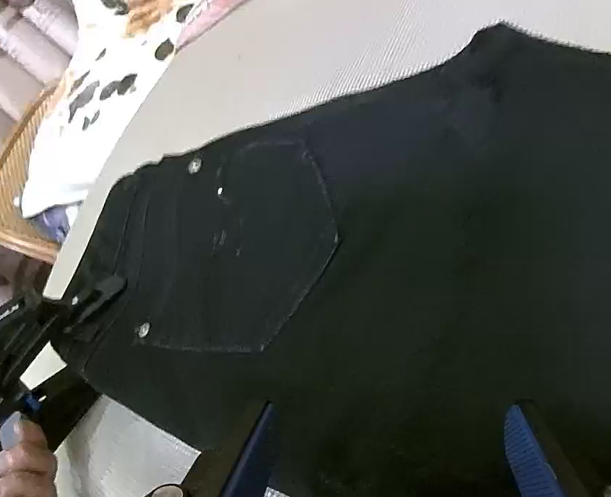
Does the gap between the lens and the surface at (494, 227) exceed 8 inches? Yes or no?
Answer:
No.
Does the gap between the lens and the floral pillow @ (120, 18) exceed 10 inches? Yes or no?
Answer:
Yes.
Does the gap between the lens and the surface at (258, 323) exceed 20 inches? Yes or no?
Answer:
No.
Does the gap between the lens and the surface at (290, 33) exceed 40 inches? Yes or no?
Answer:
No.
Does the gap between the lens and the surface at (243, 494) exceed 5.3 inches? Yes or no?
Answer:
No.
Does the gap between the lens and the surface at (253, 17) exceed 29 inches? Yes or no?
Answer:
No.
